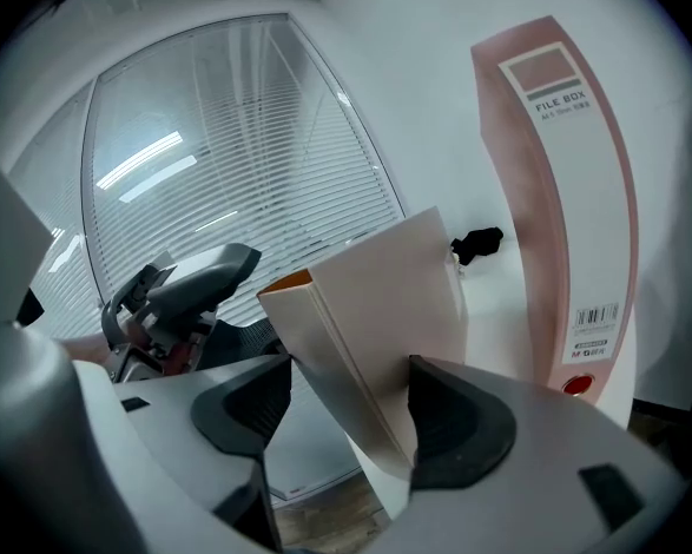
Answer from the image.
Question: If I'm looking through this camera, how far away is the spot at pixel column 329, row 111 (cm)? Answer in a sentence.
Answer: The distance from the camera to the spot at pixel column 329, row 111 is 54.1 centimetres.

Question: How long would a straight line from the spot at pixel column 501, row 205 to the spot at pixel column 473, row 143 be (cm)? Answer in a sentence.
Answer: The distance from the spot at pixel column 501, row 205 to the spot at pixel column 473, row 143 is 25.9 centimetres.

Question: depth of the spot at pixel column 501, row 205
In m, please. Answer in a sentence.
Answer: The depth of the spot at pixel column 501, row 205 is 0.514 metres.

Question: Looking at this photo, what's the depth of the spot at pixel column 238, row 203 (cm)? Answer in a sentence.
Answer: The camera is separated from the spot at pixel column 238, row 203 by 45.9 centimetres.

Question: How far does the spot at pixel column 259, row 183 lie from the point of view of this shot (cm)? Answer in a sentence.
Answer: Measured from the camera, the spot at pixel column 259, row 183 is 47.7 centimetres away.

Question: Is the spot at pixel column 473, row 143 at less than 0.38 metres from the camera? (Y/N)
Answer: N

